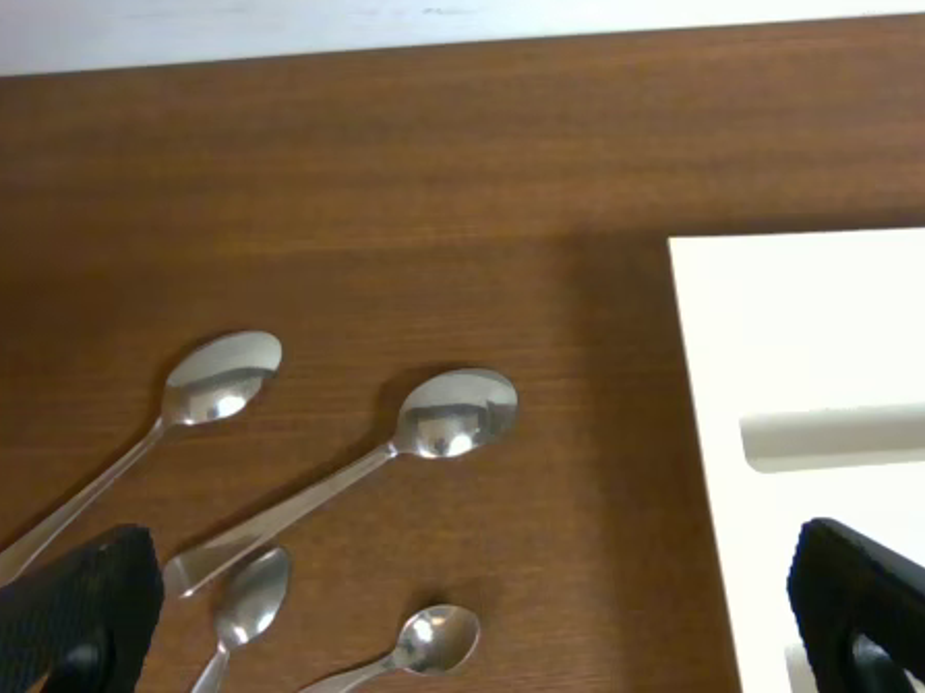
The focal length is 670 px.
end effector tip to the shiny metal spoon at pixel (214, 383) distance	28 cm.
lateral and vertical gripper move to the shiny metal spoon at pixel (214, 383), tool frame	Left: 13 cm / down: 10 cm.
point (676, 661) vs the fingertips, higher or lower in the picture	Lower.
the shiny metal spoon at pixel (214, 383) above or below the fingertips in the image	Above.
